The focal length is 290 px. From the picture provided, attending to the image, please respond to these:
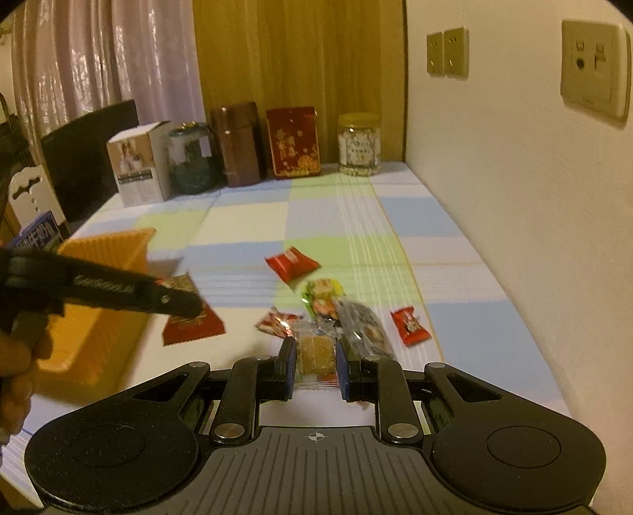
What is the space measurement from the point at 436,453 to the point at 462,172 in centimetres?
48.8

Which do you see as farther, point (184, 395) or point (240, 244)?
point (240, 244)

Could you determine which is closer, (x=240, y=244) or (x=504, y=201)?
(x=504, y=201)

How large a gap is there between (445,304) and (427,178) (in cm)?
37.1

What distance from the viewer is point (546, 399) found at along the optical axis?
0.674 feet

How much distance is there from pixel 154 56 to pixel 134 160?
3.786 feet

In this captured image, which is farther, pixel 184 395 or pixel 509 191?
pixel 509 191

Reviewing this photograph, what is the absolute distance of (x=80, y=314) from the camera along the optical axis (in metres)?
0.347

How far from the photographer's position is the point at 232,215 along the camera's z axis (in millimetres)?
548

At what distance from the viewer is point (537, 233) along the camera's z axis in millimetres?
261

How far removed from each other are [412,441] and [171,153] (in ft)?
2.440

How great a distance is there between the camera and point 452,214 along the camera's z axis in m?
0.491

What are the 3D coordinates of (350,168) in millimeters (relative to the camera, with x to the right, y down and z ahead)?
(82, -243, 647)

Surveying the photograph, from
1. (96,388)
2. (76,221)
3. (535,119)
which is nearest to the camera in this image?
(535,119)

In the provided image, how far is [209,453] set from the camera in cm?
5.0

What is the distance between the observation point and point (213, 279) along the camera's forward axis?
394 mm

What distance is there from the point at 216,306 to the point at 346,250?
198mm

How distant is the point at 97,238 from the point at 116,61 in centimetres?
152.1

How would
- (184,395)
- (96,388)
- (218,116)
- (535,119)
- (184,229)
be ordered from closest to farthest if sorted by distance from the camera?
(184,395)
(535,119)
(96,388)
(184,229)
(218,116)

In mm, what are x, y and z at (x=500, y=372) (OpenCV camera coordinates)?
(186, 98, 242)

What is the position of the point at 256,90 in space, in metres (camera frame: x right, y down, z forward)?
(-0.141, -0.447, 0.611)

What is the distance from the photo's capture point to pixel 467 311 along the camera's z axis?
31.3 centimetres

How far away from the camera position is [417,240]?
1.430 feet
